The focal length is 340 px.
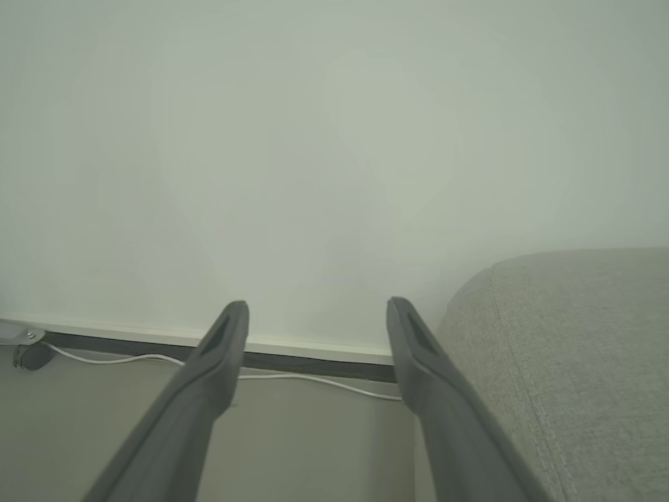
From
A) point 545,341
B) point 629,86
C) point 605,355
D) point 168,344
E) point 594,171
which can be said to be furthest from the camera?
point 168,344

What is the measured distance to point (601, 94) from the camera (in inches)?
14.54

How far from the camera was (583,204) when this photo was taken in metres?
0.428

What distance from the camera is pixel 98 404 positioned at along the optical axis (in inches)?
22.90

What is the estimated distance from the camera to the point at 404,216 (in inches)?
18.42

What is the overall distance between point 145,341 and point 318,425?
391mm

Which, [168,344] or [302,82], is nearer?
[302,82]

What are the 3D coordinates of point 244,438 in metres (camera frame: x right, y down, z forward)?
(-0.145, 0.303, 0.520)

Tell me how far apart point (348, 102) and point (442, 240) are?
21.7 cm

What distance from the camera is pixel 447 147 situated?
0.417 m

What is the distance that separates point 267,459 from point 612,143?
0.602 meters

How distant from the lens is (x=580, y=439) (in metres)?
0.158

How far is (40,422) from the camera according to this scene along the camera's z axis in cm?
54.6

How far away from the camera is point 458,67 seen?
376 mm

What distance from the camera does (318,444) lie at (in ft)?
1.689

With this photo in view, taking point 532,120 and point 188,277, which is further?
point 188,277

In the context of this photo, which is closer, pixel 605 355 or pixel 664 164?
pixel 605 355

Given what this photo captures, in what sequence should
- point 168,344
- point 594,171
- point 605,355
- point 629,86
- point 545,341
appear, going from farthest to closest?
point 168,344 > point 594,171 > point 629,86 > point 545,341 > point 605,355

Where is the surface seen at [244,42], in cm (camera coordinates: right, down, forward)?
(-10.1, -23.3, 38.9)

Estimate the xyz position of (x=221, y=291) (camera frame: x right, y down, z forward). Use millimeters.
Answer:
(-198, 69, 580)

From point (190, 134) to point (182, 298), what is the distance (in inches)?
11.69

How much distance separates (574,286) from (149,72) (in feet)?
1.636

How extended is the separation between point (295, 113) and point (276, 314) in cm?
32.8
